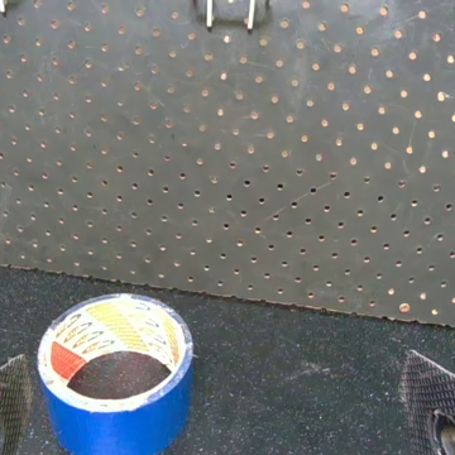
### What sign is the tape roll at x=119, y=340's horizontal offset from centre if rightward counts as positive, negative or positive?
negative

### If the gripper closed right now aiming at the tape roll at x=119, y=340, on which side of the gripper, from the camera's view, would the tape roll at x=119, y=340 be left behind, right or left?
left

